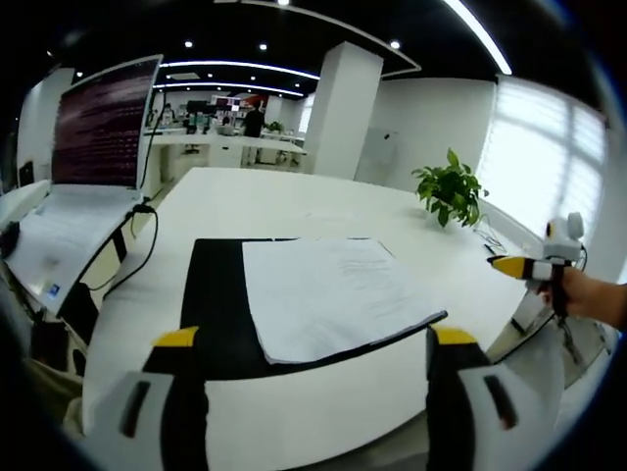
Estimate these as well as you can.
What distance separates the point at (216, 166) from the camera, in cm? Roughly 205.7 centimetres from the viewpoint.
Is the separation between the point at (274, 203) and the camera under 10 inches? No
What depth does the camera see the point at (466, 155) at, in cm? 197.6 centimetres or so.
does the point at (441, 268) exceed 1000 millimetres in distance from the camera No
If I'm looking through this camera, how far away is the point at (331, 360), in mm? I'd say 243 millimetres.
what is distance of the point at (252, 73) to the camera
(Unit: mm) 4616 millimetres.
